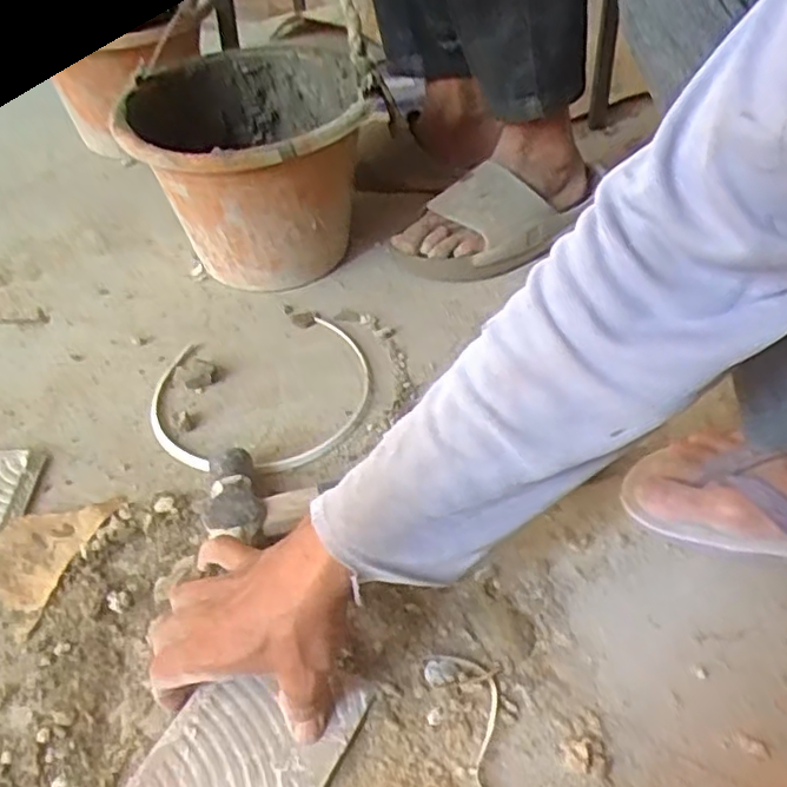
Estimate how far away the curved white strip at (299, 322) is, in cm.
63.8
